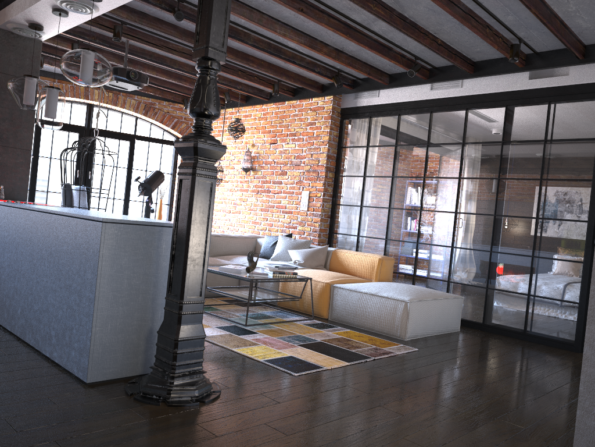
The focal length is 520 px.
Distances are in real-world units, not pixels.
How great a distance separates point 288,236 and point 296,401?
3.91 metres

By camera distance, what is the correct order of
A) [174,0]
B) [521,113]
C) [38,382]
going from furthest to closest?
[521,113] > [174,0] > [38,382]

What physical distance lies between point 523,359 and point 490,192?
6.04 feet

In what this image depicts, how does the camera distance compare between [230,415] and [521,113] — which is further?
[521,113]

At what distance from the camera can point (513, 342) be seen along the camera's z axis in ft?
15.9

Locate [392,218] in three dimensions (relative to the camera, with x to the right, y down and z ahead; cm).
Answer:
(113, -10, 613)

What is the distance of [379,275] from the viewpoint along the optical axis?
5578 mm

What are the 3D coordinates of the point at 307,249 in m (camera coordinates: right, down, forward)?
(0.12, 0.27, 6.04)

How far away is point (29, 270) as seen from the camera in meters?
3.20

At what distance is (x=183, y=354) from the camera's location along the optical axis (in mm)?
2551

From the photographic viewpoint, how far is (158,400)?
2445 mm

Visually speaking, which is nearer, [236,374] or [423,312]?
[236,374]

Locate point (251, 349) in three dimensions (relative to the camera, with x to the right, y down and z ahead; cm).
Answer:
(-32, 85, 357)

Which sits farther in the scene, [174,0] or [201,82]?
[174,0]

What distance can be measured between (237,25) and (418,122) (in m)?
2.35

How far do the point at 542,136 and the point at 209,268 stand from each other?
11.3 ft

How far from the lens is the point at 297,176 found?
700cm

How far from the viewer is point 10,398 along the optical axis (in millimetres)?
2312

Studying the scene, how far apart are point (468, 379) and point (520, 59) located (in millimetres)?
3102

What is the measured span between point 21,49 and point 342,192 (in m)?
3.88

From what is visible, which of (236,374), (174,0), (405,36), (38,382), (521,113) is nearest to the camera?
(38,382)

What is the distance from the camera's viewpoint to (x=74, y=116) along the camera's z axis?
139ft

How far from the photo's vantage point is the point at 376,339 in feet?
14.1
